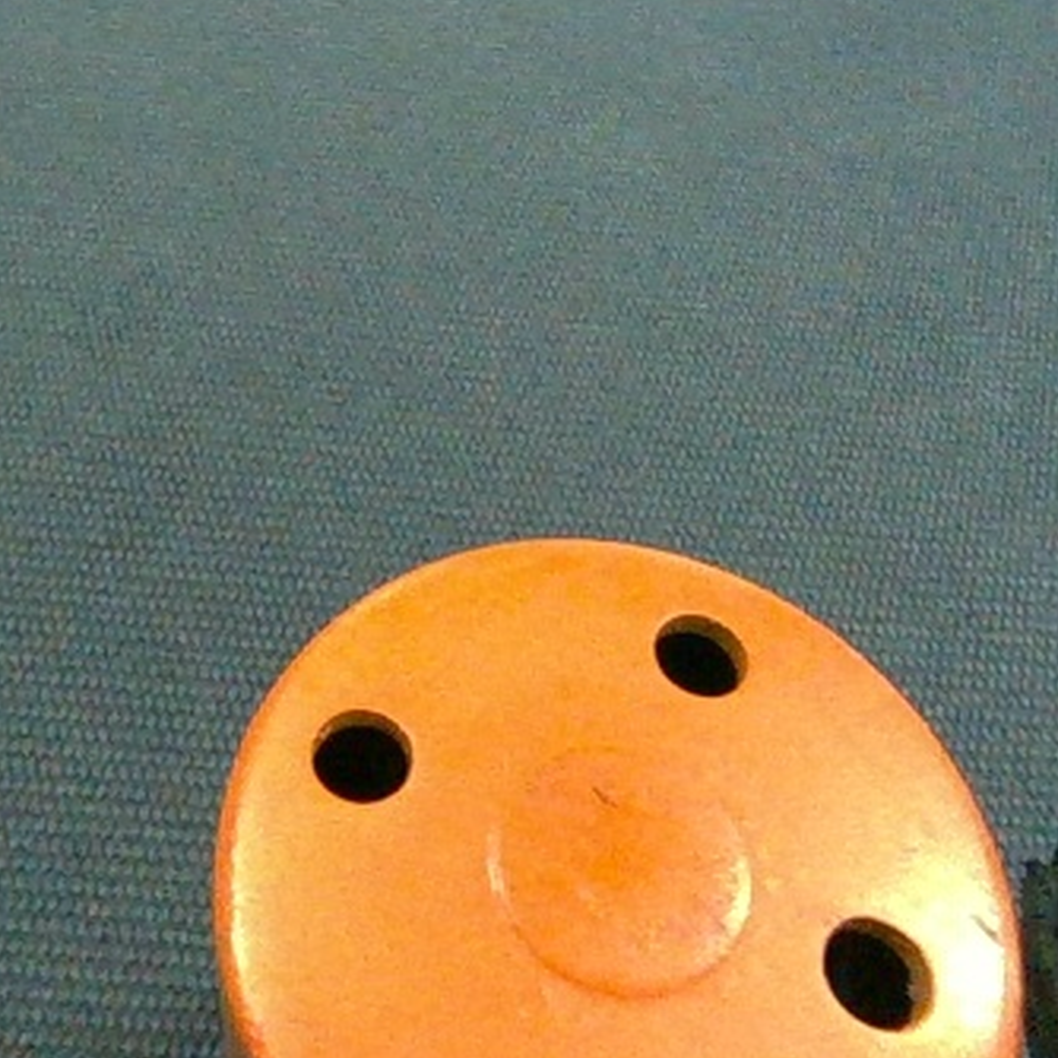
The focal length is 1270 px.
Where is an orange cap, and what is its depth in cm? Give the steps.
Pixel: (619, 926)
Edge pixels: (216, 907), (1008, 907)
Size in pixels = 1008 − 216 = 792 px
Physical size ≈ 4.3 cm
Depth = focal length × physical size ÷ size in pixels = 1270 × 4.3 ÷ 792 = 6.9 cm
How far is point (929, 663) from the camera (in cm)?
16.1
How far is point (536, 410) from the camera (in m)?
0.183
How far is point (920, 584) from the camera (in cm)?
16.8
